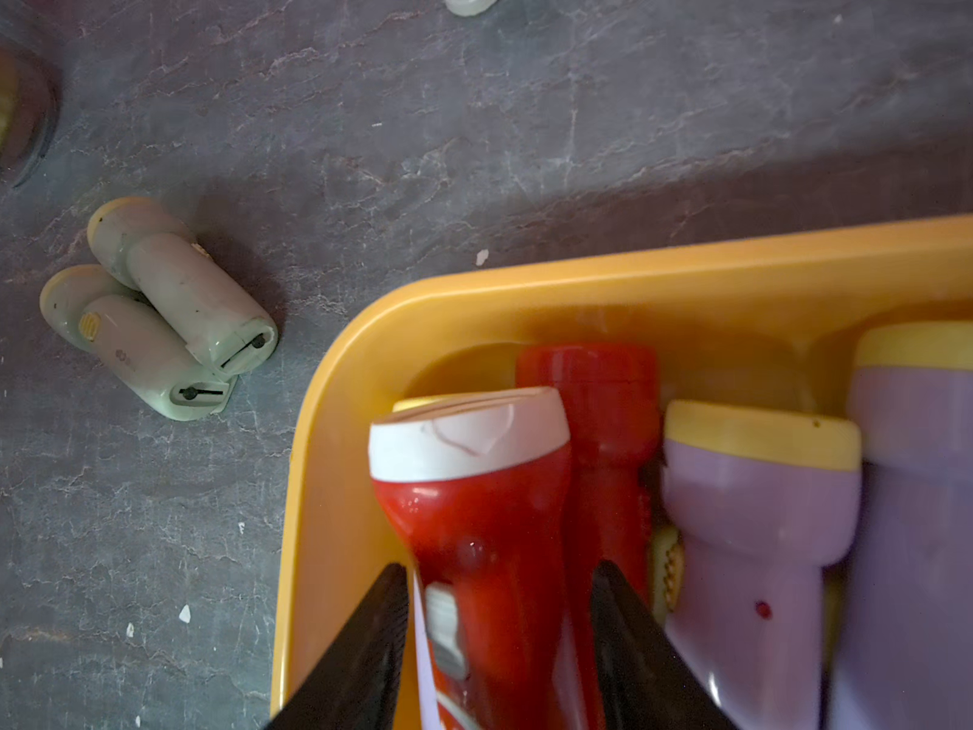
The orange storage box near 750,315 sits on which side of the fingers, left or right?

right

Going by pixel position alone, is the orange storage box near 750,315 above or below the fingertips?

above

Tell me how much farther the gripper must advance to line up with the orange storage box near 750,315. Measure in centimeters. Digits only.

4.0

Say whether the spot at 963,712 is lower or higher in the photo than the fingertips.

lower

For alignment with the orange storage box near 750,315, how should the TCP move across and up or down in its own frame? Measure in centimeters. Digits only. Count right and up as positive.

(6.7, 4.9)

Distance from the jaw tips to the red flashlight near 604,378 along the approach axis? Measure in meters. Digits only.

0.039

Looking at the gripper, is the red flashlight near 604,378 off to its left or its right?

right

